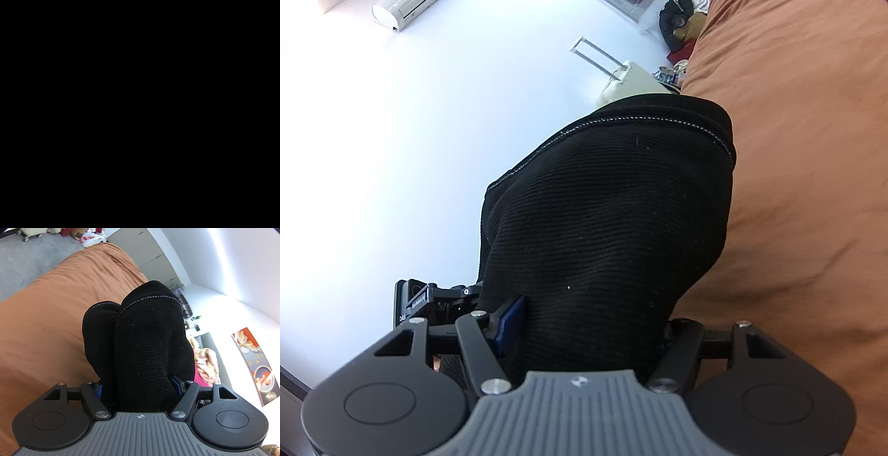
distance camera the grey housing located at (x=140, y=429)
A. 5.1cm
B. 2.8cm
A
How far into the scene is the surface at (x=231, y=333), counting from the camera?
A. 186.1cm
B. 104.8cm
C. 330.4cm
A
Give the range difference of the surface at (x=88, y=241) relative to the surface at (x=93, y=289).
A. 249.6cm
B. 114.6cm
B
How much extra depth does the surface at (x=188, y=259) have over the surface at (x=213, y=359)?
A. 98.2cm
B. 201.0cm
A
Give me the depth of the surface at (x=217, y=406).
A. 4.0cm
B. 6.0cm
B
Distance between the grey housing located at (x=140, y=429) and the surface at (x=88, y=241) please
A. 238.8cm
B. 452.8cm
A
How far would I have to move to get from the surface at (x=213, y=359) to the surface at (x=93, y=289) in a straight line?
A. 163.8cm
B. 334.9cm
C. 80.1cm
A
